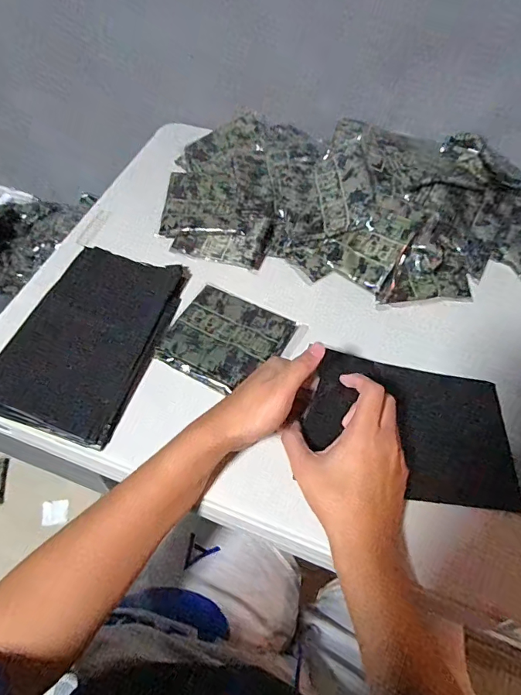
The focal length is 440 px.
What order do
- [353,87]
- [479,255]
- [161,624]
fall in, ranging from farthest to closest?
[353,87] > [479,255] > [161,624]

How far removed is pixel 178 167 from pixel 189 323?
31.6 centimetres

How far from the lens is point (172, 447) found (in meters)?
0.39

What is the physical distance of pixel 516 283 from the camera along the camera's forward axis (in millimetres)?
597

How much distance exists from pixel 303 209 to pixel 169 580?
0.49 meters

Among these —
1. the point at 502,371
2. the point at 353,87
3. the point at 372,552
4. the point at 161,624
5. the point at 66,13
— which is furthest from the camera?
the point at 66,13

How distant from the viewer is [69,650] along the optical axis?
1.091ft

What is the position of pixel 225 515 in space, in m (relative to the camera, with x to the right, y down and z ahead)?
(-0.036, 0.165, 0.432)

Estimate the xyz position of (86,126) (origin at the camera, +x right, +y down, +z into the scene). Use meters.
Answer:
(-0.383, -0.484, 0.925)

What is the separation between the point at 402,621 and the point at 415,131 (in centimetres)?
63.8

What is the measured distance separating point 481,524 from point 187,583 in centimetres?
33.2

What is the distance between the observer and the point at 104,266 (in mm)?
564

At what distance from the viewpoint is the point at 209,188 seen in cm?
62.7

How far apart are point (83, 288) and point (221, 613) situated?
42.1 cm

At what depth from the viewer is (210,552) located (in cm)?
54.6

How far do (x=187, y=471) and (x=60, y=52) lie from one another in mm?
876

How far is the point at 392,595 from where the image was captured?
0.37m

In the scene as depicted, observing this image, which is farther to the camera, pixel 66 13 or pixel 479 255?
pixel 66 13

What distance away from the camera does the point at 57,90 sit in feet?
2.82

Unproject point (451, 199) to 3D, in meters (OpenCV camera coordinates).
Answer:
(0.250, -0.196, 0.595)

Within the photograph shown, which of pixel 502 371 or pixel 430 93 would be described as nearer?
pixel 502 371

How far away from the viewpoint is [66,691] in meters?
0.49
